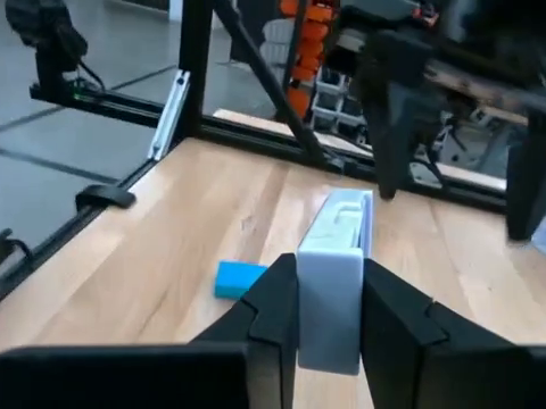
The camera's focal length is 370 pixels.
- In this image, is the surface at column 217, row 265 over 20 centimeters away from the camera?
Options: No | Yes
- Yes
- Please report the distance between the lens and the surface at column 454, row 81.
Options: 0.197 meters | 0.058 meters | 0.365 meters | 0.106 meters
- 0.197 meters
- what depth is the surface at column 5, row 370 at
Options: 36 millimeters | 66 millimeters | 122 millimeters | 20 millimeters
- 36 millimeters
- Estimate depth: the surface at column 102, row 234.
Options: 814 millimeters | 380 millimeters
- 380 millimeters
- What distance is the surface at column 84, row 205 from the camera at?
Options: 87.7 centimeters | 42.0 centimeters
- 42.0 centimeters
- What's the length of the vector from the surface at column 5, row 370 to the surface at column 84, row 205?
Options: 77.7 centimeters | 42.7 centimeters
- 42.7 centimeters
